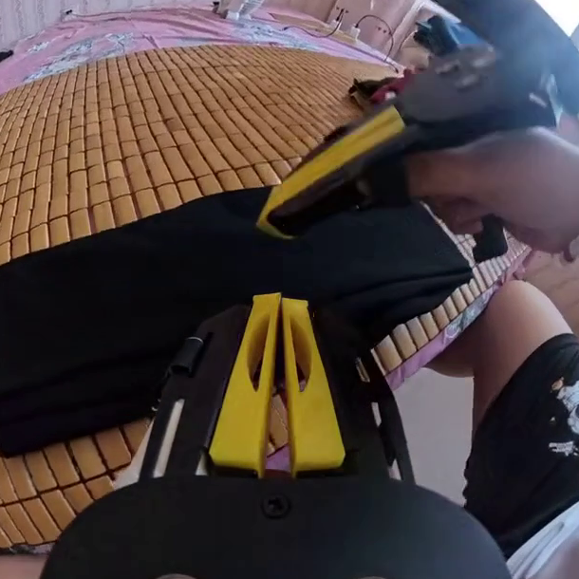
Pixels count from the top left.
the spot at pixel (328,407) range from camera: 7.2 cm.
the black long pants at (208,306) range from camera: 20.7 cm.
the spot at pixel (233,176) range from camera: 29.5 cm.
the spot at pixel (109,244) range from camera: 21.0 cm.
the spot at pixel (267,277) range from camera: 23.4 cm.
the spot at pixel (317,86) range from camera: 50.0 cm.
